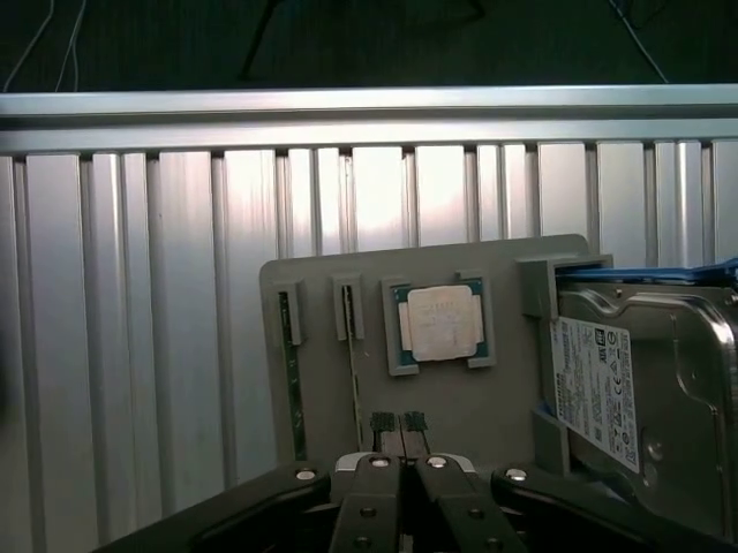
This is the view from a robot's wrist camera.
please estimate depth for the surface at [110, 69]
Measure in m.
1.059 m

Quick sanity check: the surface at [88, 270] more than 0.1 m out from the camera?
yes

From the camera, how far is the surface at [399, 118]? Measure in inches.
11.3 in

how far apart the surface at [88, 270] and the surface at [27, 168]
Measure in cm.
7.1 cm

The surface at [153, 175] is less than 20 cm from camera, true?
no

